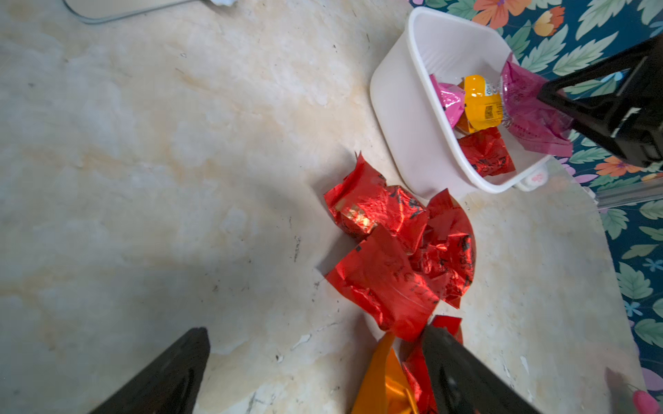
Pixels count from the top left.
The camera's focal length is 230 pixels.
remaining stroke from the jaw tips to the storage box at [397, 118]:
162 millimeters
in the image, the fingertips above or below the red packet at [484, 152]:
Below
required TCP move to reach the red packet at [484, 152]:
Right by 170 millimeters; up by 27 millimeters; forward by 178 millimeters
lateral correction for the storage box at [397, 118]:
Right
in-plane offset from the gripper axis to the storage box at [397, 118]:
Right by 70 millimeters; up by 61 millimeters
